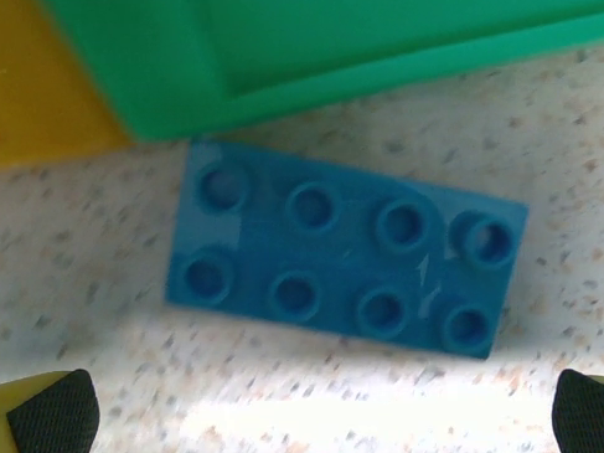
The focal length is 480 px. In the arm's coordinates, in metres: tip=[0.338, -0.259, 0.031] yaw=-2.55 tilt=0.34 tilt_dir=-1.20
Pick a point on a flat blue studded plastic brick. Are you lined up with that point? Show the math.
Flat blue studded plastic brick: pixel (344, 263)
Going straight down, the gripper lands at: (319, 357)
Gap right in the image ≈ 0.003 m
Gap up in the image ≈ 0.027 m
Image right, in the arm's axes = (cos(yaw), sin(yaw)) = (cos(-2.55), sin(-2.55)) = (-0.830, -0.558)
Image up, in the arm's axes = (-sin(yaw), cos(yaw)) = (0.558, -0.830)
Move = gap right × image right + gap up × image up = 0.003 × (-0.830, -0.558) + 0.027 × (0.558, -0.830) = (0.013, -0.024) m
Goal = tip + move = (0.338, -0.259) + (0.013, -0.024) = (0.351, -0.283) m
Distance to move = √(0.013² + (-0.024)²) = 0.027 m
Lined up (within 0.02 m)? 0.027 ≥ 0.02, so no
